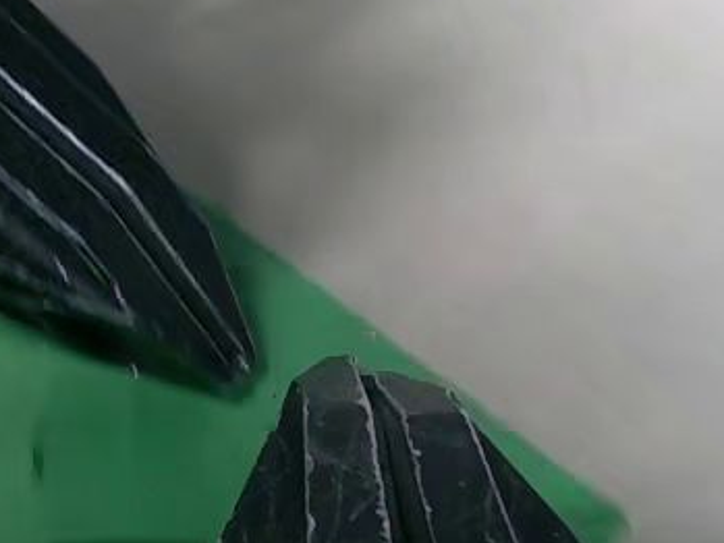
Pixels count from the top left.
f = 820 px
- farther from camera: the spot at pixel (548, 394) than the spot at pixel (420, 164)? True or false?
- false
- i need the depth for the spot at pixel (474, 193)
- 14.2 centimetres
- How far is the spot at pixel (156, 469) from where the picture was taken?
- 10.0 centimetres
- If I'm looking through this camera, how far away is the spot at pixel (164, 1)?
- 16.1 centimetres
